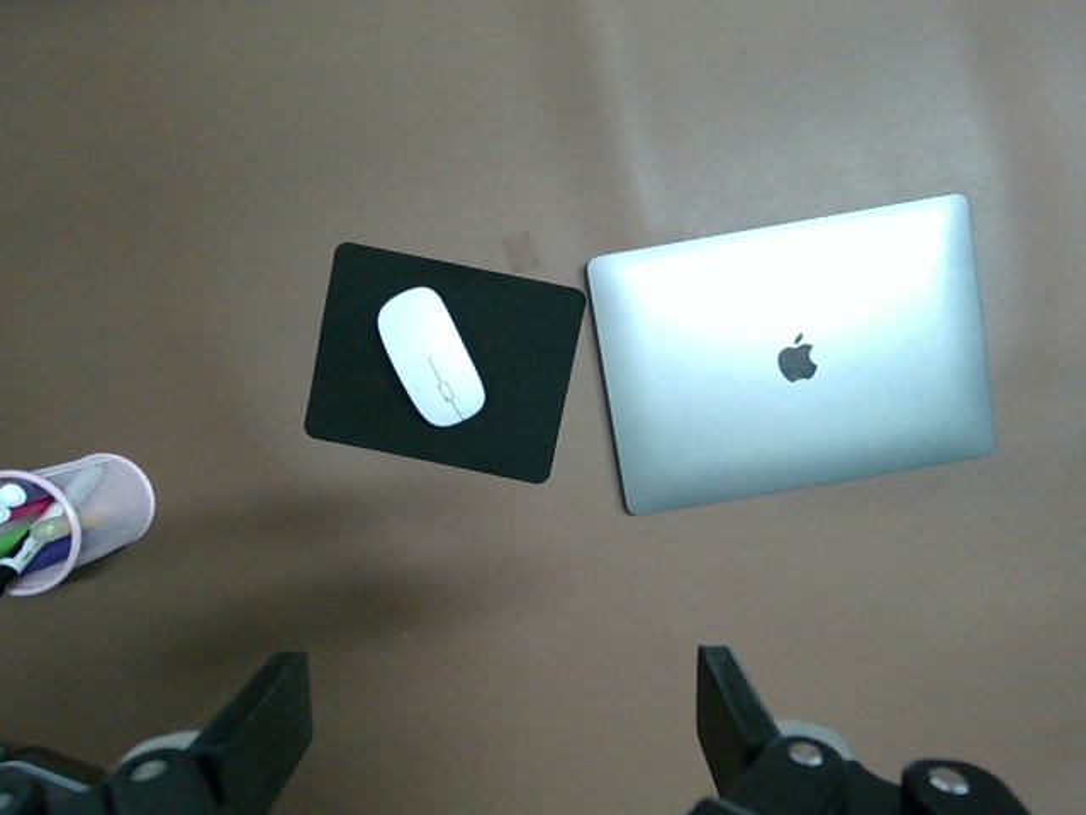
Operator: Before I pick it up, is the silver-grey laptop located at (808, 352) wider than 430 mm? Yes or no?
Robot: No
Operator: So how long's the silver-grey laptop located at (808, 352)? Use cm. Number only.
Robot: 30.1
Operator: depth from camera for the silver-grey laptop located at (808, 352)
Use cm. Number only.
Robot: 52.0
